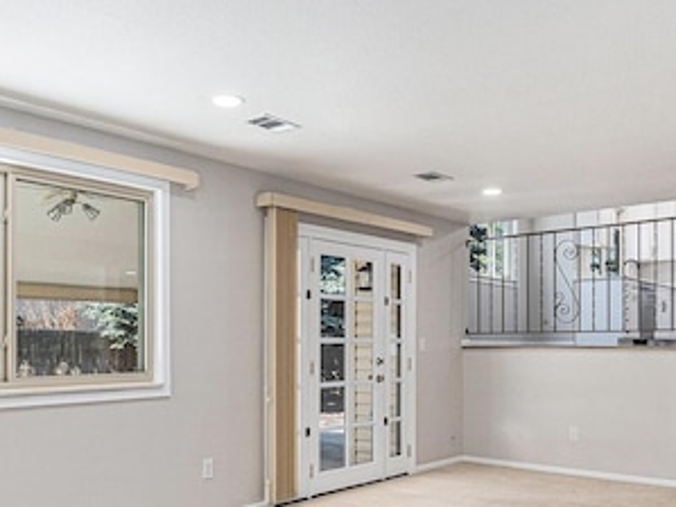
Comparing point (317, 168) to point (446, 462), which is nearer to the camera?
point (317, 168)

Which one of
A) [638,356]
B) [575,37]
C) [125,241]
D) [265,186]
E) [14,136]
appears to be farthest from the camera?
[638,356]

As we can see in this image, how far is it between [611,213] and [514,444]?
15.8 feet

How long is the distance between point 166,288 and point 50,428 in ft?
3.79

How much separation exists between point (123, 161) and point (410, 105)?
5.72 feet

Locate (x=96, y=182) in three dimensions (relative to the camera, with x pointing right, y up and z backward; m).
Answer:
(-1.46, 0.42, -4.44)

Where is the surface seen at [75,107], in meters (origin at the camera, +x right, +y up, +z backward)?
(-1.43, 0.78, -4.03)

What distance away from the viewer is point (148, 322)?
15.3ft

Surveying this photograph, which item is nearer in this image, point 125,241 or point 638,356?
point 125,241

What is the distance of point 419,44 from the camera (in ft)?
10.5

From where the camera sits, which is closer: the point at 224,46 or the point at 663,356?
the point at 224,46

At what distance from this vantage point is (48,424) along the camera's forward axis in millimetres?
3967

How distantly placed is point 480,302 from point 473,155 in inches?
185

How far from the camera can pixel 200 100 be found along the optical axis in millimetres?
3921

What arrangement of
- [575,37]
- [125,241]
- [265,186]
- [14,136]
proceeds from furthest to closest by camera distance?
[265,186] → [125,241] → [14,136] → [575,37]

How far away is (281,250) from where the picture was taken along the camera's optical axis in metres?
5.41

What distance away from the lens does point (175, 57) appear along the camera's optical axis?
3347mm

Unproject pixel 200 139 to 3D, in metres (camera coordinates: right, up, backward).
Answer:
(-0.87, 0.70, -4.64)

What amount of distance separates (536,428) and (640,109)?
3851mm

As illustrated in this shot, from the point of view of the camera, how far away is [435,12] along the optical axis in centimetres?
290

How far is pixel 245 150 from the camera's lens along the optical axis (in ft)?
16.1

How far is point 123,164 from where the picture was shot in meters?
4.44

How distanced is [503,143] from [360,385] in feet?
8.01
